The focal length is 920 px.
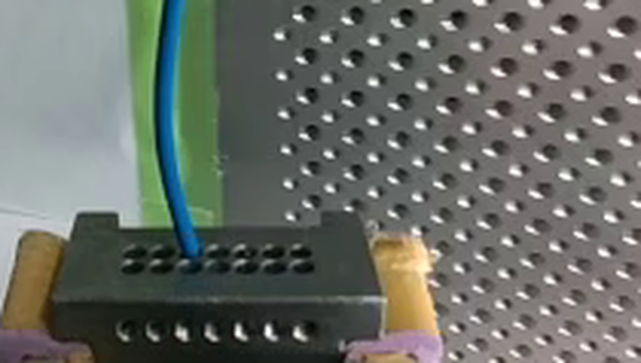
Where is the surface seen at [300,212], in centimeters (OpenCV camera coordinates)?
(-1.0, 1.5, 45.0)

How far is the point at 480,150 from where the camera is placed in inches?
16.04

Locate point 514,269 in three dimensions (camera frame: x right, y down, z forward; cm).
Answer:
(9.0, 4.1, 45.0)

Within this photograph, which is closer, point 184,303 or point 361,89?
point 184,303

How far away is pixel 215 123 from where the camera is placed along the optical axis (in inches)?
16.78

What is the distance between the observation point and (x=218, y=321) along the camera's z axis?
4.52 inches

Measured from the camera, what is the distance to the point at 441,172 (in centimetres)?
41.8

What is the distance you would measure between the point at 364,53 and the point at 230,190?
0.346 ft

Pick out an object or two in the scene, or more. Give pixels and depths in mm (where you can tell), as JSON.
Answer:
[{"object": "perforated table", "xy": [547, 50], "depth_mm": 372}, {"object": "black connector", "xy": [215, 300], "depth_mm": 113}, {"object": "blue cable", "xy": [172, 32]}]

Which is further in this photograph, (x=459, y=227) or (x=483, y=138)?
(x=459, y=227)

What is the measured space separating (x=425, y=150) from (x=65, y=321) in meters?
0.311

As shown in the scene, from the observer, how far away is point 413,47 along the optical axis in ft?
1.253

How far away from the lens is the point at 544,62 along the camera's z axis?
0.375 metres

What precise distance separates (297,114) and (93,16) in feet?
0.337

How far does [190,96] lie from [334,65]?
2.78 inches

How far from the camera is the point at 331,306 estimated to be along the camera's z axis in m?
0.115

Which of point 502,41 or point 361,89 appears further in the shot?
point 361,89

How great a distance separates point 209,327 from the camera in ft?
0.377
